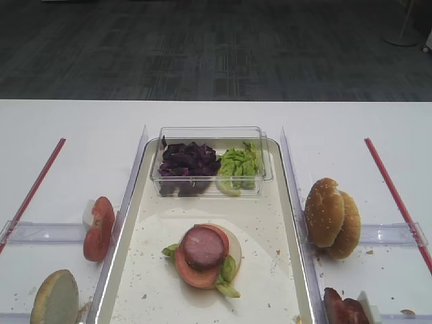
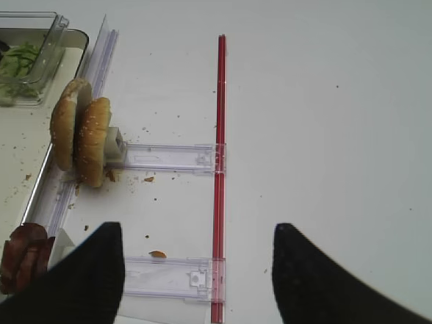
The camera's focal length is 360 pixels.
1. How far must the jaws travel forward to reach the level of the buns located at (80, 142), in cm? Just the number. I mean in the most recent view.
21.7
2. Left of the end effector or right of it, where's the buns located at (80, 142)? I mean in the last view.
left
